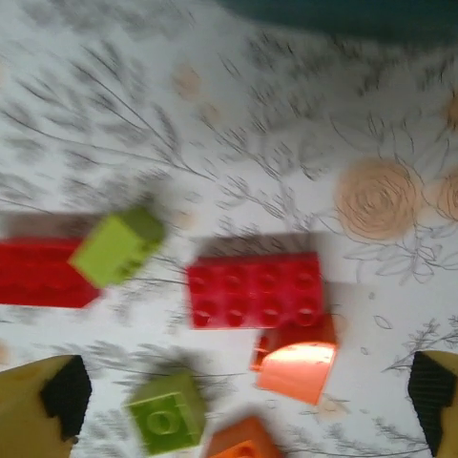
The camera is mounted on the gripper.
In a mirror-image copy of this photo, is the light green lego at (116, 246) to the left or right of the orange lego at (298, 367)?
right
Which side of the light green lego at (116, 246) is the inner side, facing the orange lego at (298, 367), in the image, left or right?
right
